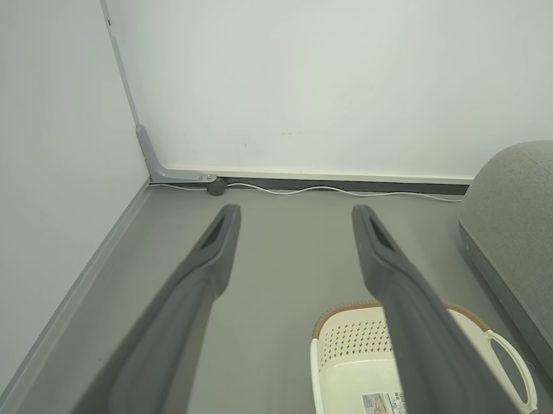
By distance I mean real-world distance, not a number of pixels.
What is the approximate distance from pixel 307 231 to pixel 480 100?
0.605 metres

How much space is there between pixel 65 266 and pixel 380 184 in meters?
0.858

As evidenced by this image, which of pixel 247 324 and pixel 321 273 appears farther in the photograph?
pixel 321 273

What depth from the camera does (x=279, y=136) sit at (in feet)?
2.716

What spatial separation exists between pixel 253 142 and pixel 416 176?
537mm

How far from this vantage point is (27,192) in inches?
17.71

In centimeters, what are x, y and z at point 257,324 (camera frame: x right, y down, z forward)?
(-3.8, 24.5, 58.8)

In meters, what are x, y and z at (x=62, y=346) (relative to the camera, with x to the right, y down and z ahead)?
(-0.418, 0.274, 0.546)

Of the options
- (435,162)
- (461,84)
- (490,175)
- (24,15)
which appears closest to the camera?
(24,15)

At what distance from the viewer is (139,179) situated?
0.806 metres

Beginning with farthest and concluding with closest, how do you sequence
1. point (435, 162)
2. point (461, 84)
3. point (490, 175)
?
point (435, 162), point (461, 84), point (490, 175)

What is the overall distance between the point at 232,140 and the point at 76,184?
415mm

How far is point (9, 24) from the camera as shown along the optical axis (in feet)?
1.267

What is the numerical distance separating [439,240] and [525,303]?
297 mm

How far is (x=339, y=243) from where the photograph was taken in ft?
2.489

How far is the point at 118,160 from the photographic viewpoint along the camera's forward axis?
704 millimetres

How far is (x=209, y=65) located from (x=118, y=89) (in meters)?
0.231

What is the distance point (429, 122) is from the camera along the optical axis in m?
0.780

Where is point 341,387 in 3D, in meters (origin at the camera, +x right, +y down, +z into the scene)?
(0.115, 0.319, 0.487)

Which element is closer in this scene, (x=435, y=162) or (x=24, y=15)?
(x=24, y=15)

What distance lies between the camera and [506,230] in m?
0.529

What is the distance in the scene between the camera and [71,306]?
1.906ft

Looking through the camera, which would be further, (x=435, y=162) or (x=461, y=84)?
(x=435, y=162)
